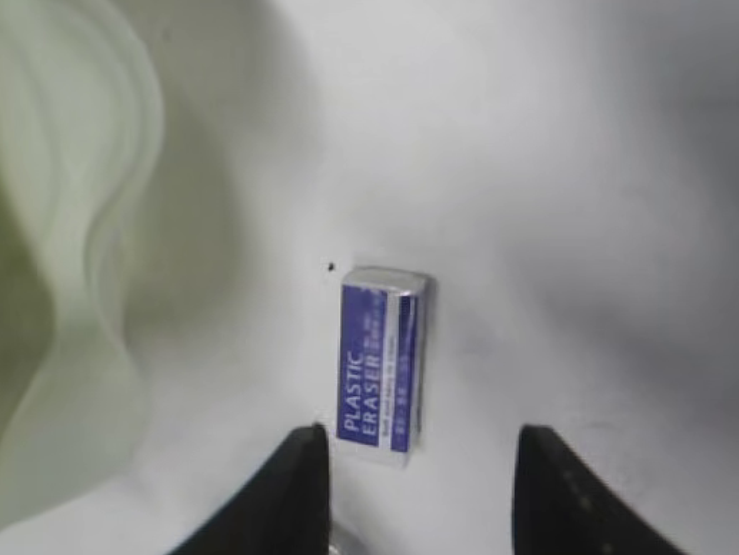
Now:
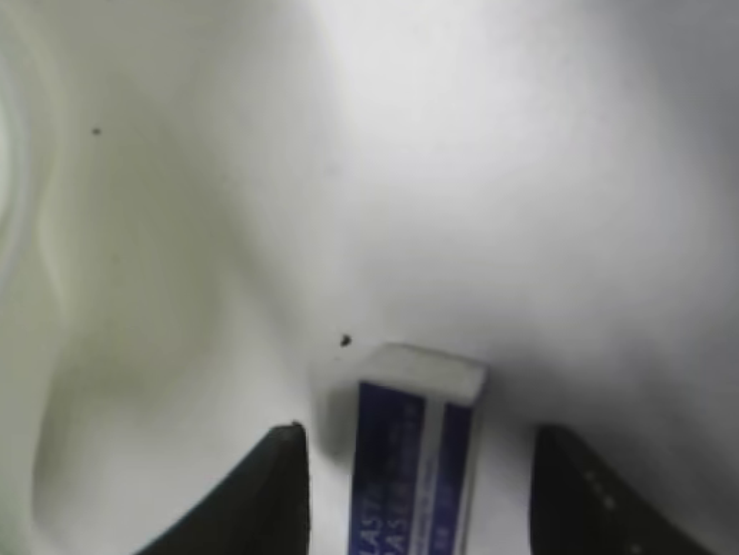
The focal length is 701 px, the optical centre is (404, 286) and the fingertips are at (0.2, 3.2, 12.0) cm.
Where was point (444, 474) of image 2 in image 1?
[402, 346]
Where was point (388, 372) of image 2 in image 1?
[360, 278]
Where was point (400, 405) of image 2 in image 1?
[370, 299]
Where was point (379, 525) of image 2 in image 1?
[359, 391]
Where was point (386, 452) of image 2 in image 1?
[362, 335]
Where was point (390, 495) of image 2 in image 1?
[366, 367]
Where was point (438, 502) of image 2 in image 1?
[398, 368]
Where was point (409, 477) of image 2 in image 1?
[378, 351]
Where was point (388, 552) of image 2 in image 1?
[365, 412]
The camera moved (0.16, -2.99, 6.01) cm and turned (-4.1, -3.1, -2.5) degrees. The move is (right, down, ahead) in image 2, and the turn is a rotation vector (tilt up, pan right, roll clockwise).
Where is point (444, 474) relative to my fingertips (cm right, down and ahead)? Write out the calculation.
In image 1: (402, 346)
Lens distortion: small
Corrected for the turn = (402, 346) rotated by (4.1, 3.1, 2.5) degrees = (438, 296)
Shift in y = 296 - 474 = -178 px
Pixels from centre = 296 - 286 = 10 px
Depth = (focal length * move down - pixels from centre * move ahead) / shift = (701 * (-2.99) - 10 * 6.01) / (-178) = (-2095.99 - 60.1) / (-178) = -2156.09 / (-178) = 12.1 cm
Right of the camera = (x - centre x) * depth / focal length = (444 - 404) * 12.1 / 701 = 0.7 cm
Down from the camera = (y - centre y) * depth / focal length = (474 - 286) * 12.1 / 701 = 3.2 cm
Offset = (right, down, depth) - fingertips = (0.7, 3.2, 12.1) - (0.2, 3.2, 12.0) = (0.5, 0.0, 0.1) cm
Between the fingers? yes
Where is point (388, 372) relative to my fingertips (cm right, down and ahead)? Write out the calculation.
In image 1: (360, 278)
Lens distortion: small
Corrected for the turn = (360, 278) rotated by (4.1, 3.1, 2.5) degrees = (399, 227)
Shift in y = 227 - 372 = -145 px
Pixels from centre = 227 - 286 = -59 px
Depth = (focal length * move down - pixels from centre * move ahead) / shift = (701 * (-2.99) - (-59) * 6.01) / (-145) = (-2095.99 - (-354.59)) / (-145) = -1741.4 / (-145) = 12.0 cm
Right of the camera = (x - centre x) * depth / focal length = (388 - 404) * 12.0 / 701 = -0.3 cm
Down from the camera = (y - centre y) * depth / focal length = (372 - 286) * 12.0 / 701 = 1.5 cm
Offset = (right, down, depth) - fingertips = (-0.3, 1.5, 12.0) - (0.2, 3.2, 12.0) = (-0.5, -1.7, 0.0) cm
Between the fingers? maybe
